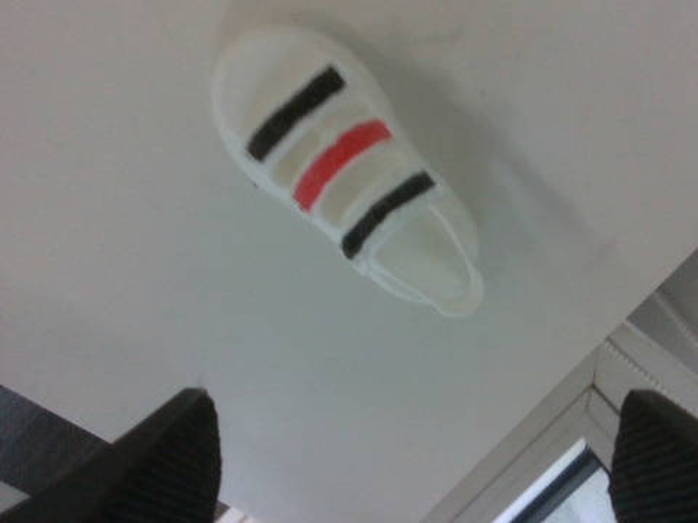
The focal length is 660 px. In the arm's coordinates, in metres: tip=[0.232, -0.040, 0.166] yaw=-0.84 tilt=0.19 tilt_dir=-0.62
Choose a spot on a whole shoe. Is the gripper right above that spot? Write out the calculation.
Whole shoe: pixel (342, 183)
Where the gripper would land: (341, 250)
Gap right in the picture ≈ 0.001 m
Gap up in the picture ≈ 0.023 m
Picture right, in the arm's axes = (cos(yaw), sin(yaw)) = (cos(-0.84), sin(-0.84)) = (0.667, -0.745)
Picture up, in the arm's axes = (-sin(yaw), cos(yaw)) = (0.745, 0.667)
Move = gap right × picture right + gap up × picture up = 0.001 × (0.667, -0.745) + 0.023 × (0.745, 0.667) = (0.018, 0.015) m
Target = tip + move = (0.232, -0.040) + (0.018, 0.015) = (0.250, -0.025) m
Length of the move = √(0.018² + 0.015²) = 0.023 m
Lined up (within 0.02 m)? 0.023 ≥ 0.02, so no
